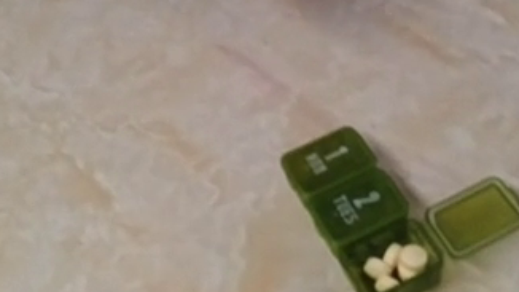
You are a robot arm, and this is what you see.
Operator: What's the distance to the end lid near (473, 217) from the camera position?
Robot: 35.3 centimeters
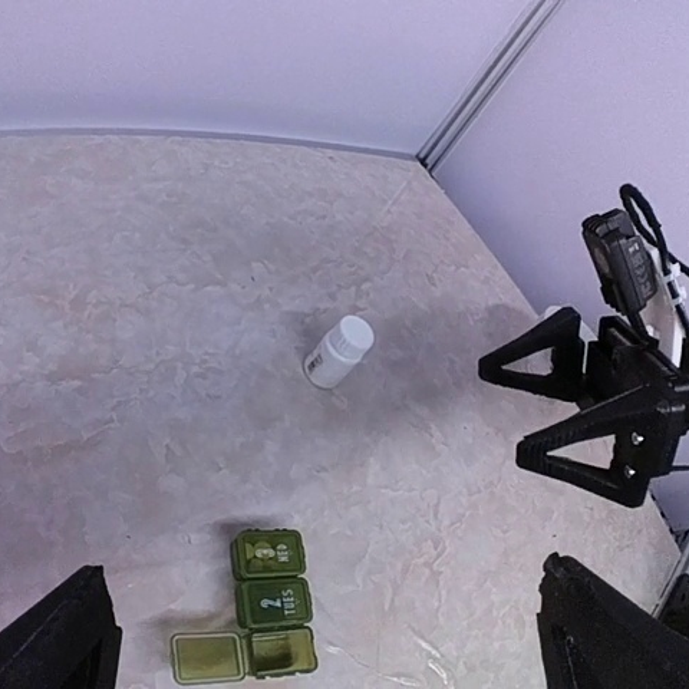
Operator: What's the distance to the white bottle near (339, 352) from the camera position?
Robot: 37.2 centimeters
